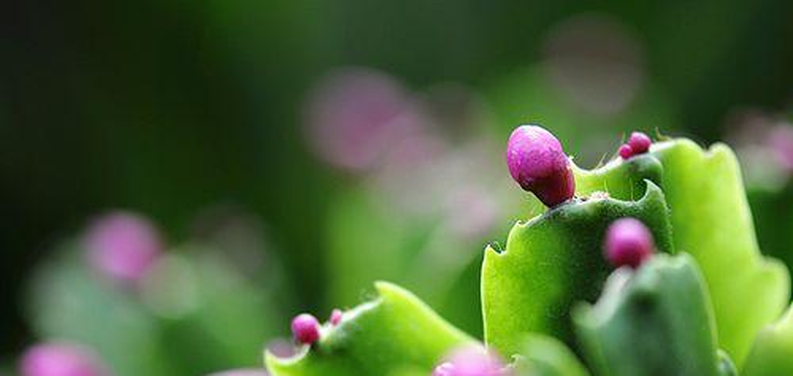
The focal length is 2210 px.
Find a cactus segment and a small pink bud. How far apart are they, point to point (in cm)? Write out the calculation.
Cactus segment: pixel (557, 267), depth ~ 23.0 cm
Small pink bud: pixel (540, 165), depth ~ 22.7 cm
Difference in the image plane ~ 1.1 cm
Depth difference = 23.0 - 22.7 = 0.3 cm
Straight-line distance = sqrt(difference in the image plane**2 + depth difference**2) = sqrt(1.1**2 + 0.3**2) = 1.1 cm
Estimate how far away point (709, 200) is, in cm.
24.9
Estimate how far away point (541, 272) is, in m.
0.23
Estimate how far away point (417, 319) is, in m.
0.25
